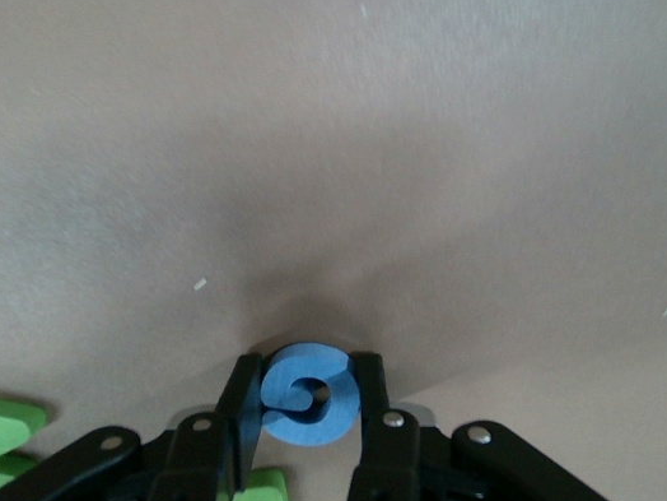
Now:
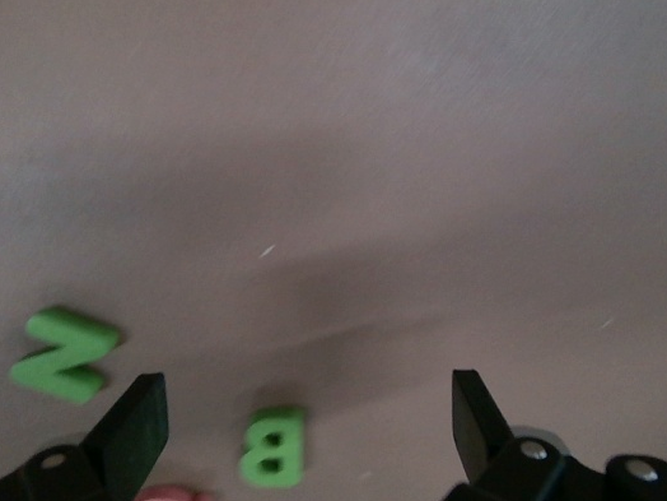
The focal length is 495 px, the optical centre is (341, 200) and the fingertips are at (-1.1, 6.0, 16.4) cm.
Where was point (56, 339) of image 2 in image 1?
out of view
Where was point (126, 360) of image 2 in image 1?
[61, 438]
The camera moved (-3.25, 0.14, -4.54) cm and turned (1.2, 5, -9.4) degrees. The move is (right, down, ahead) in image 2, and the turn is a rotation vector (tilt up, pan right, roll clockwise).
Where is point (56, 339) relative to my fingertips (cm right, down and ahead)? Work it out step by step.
In image 1: out of view, so can't triangulate
Depth by eye ≈ 18.7 cm
Right of the camera = (x - centre x) · depth / focal length = (56 - 341) · 18.7 / 495 = -10.8 cm
Down from the camera = (y - centre y) · depth / focal length = (339 - 200) · 18.7 / 495 = 5.3 cm
Offset = (right, down, depth) - fingertips = (-10.8, 5.3, 18.7) - (-1.1, 6.0, 16.4) = (-9.7, -0.7, 2.3) cm
Is that point where the fingertips would close? no
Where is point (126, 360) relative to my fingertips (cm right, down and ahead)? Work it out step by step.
In image 1: (61, 438)
Lens distortion: small
With the camera's turn undone = (61, 438) rotated by (-1.2, -5, 9.4) degrees = (-42, 409)
Shift in x = -42 - 126 = -168 px
Pixels from centre = -42 - 341 = -383 px
Depth = (focal length · move right - pixels from centre · move ahead) / shift = (495 · (-3.25) - (-383) · (-4.54)) / (-168) = (-1608.75 - 1738.82) / (-168) = -3347.57 / (-168) = 19.9 cm
Right of the camera = (x - centre x) · depth / focal length = (126 - 341) · 19.9 / 495 = -8.6 cm
Down from the camera = (y - centre y) · depth / focal length = (360 - 200) · 19.9 / 495 = 6.4 cm
Offset = (right, down, depth) - fingertips = (-8.6, 6.4, 19.9) - (-1.1, 6.0, 16.4) = (-7.5, 0.4, 3.5) cm
Is that point where the fingertips would close? no
